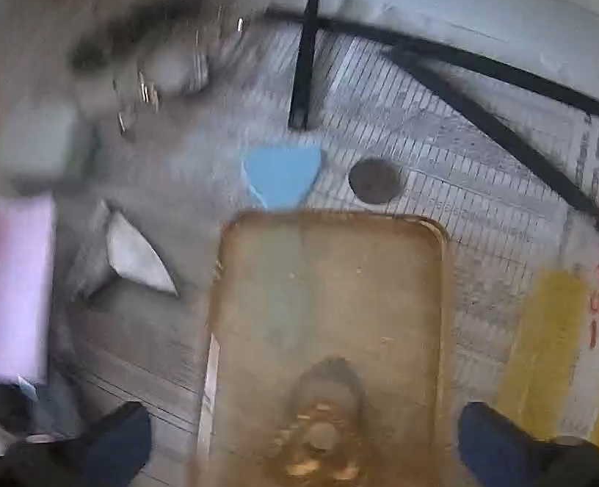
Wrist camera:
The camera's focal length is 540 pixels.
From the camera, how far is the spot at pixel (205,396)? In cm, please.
19 centimetres
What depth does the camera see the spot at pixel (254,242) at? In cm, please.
21 centimetres
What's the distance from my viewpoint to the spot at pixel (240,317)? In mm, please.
202 millimetres
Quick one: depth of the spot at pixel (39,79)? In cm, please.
25 centimetres
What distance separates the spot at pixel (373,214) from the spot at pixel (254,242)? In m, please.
0.05 metres
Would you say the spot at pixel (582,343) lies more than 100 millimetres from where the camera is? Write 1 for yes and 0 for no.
1
